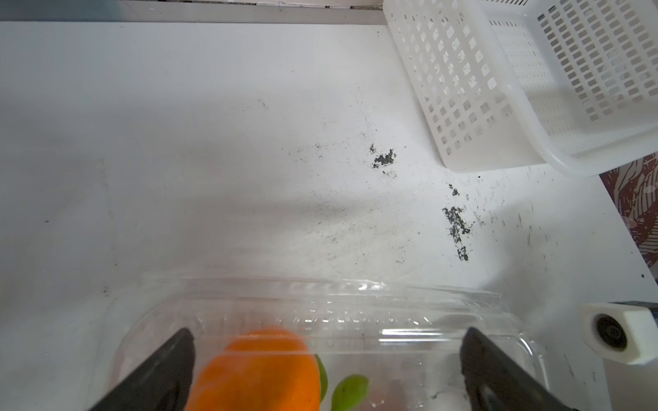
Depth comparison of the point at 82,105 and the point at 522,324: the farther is the point at 522,324.
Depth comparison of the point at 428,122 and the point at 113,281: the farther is the point at 428,122.
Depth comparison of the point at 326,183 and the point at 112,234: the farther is the point at 326,183.
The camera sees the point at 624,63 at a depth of 14 in.
